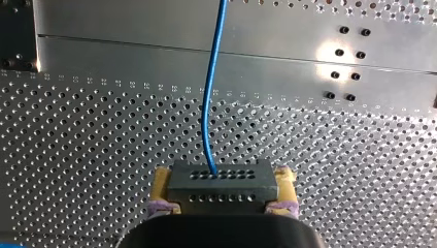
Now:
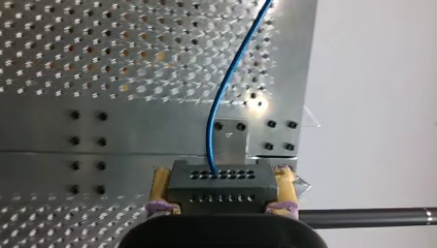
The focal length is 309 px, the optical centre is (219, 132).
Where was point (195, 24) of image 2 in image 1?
out of view
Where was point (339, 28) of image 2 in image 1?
out of view
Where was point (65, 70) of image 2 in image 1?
out of view
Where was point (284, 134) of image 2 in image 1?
out of view
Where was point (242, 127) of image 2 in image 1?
out of view
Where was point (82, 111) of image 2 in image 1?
[350, 25]
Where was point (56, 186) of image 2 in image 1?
[314, 91]
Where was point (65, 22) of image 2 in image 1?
out of view
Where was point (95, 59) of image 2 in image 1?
out of view
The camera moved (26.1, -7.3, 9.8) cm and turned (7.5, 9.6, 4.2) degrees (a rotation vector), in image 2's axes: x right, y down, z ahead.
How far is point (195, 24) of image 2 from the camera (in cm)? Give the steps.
In image 1: out of view, so can't triangulate
Depth ≈ 38.2 cm
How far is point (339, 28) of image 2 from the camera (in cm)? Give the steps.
In image 1: out of view, so can't triangulate
Depth ≈ 44.5 cm
